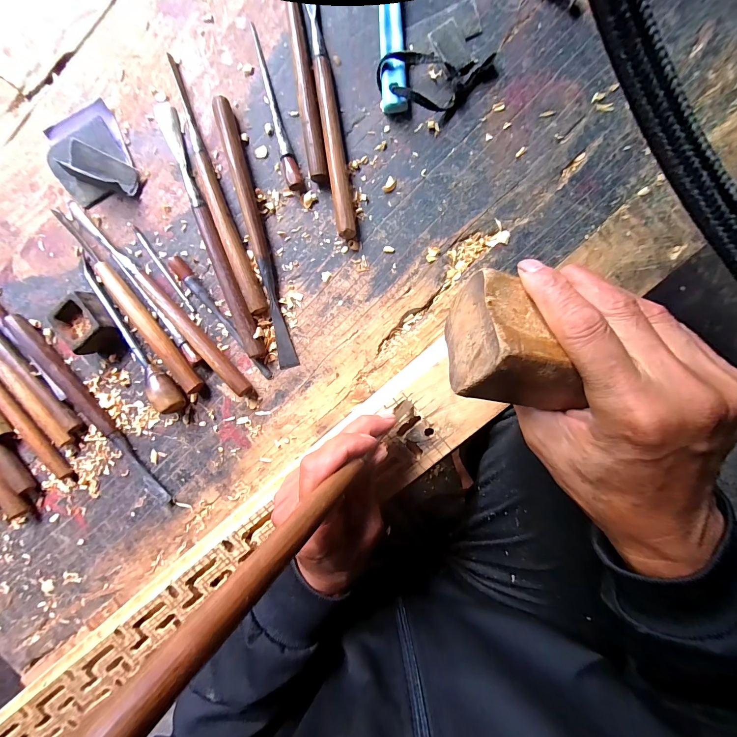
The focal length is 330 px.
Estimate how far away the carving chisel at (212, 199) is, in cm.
32.3
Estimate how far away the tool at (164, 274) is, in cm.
34.3
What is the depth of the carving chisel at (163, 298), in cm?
33.5
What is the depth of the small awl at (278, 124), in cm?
31.0
